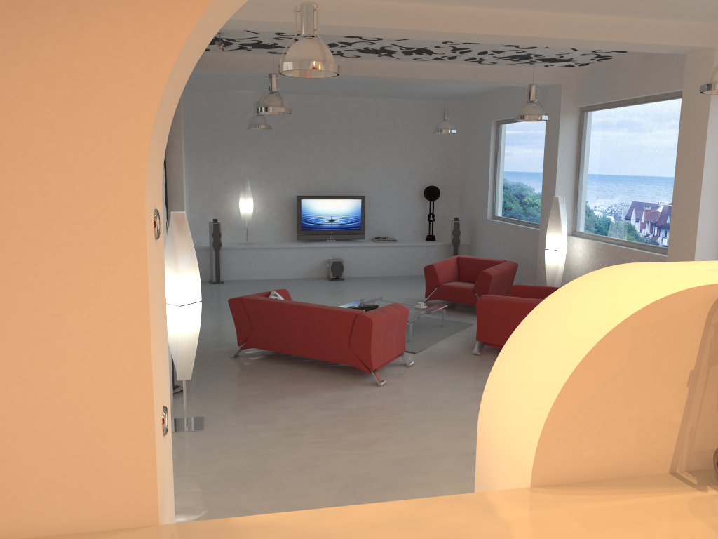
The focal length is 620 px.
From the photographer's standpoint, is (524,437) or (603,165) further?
(603,165)

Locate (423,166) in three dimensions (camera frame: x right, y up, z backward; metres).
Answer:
(1.34, 2.12, -12.81)

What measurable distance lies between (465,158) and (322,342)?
7404 millimetres

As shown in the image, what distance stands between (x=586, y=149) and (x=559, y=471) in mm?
7204

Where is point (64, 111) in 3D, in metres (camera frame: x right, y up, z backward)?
(-0.83, 0.45, -1.76)

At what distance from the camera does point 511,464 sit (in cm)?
242

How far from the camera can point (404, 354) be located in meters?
6.86

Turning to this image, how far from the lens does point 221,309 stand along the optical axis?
940 centimetres

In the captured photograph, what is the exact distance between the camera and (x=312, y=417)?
5.40 metres

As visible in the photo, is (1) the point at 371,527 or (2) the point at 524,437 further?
(2) the point at 524,437

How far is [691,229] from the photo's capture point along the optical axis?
6.26 m

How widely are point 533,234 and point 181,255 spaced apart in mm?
6573

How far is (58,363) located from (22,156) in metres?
0.61

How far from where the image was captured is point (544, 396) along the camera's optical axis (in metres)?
2.30

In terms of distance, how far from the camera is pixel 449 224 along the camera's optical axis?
13135mm

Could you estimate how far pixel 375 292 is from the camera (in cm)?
1079

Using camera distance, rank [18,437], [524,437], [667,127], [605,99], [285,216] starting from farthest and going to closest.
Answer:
1. [285,216]
2. [605,99]
3. [667,127]
4. [524,437]
5. [18,437]

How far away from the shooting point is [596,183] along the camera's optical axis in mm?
8419

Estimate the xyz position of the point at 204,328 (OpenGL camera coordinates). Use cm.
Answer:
(-206, -78, -830)

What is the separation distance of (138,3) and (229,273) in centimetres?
1020

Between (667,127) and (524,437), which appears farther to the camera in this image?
(667,127)

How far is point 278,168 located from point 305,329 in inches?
253

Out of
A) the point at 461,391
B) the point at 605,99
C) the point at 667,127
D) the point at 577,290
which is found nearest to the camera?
the point at 577,290
